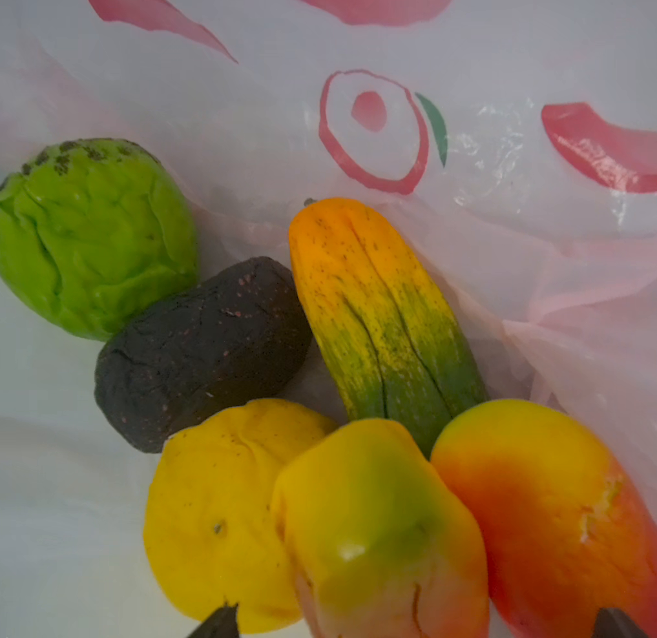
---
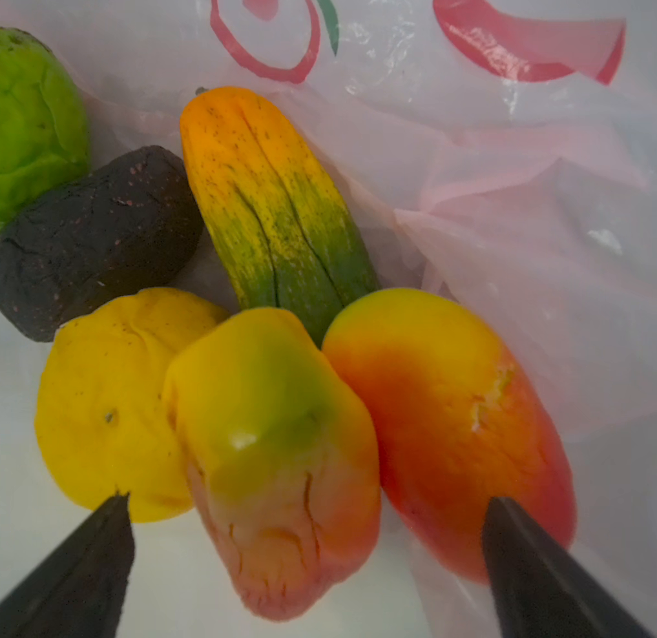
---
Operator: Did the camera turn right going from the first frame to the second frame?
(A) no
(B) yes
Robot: (B) yes
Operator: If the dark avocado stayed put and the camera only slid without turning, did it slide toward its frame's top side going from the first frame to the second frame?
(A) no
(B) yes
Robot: (A) no
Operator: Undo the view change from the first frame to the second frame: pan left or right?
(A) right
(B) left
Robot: (B) left
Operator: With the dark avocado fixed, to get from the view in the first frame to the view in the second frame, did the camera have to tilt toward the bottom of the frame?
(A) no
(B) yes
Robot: (B) yes
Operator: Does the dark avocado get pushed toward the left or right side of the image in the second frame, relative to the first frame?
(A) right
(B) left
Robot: (B) left
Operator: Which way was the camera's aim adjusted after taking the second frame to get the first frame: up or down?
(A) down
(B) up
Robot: (B) up
